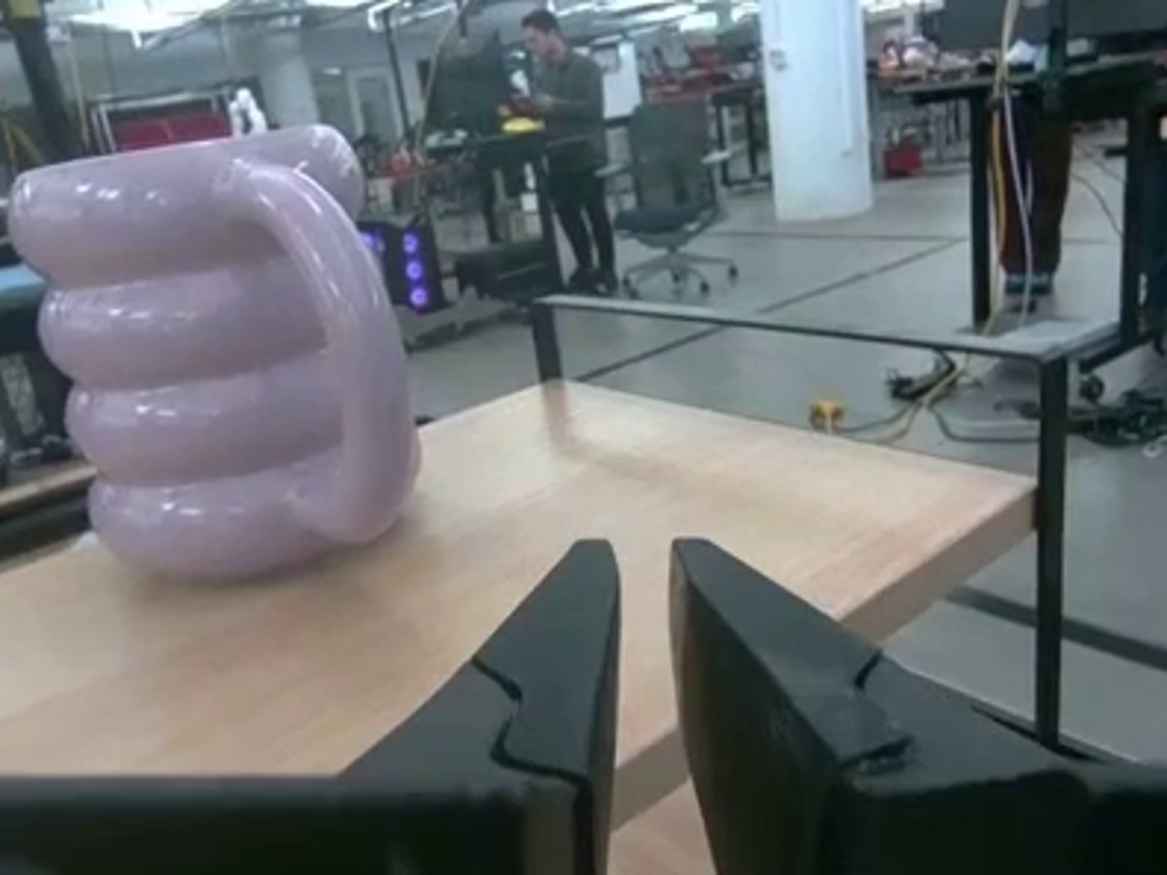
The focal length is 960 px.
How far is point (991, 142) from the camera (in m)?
2.84
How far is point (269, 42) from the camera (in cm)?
411.3
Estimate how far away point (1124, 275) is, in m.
2.84
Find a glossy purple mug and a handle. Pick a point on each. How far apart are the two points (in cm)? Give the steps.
Glossy purple mug: at (222, 334), depth ≈ 22.0 cm
Handle: at (346, 505), depth ≈ 20.4 cm
Gap in the image plane ≈ 5.0 cm
Depth gap = 22.0 − 20.4 = 1.6 cm
Straight-line distance = √(gap in the image plane² + depth gap²) = √(5.0² + 1.6²) = 5.2 cm
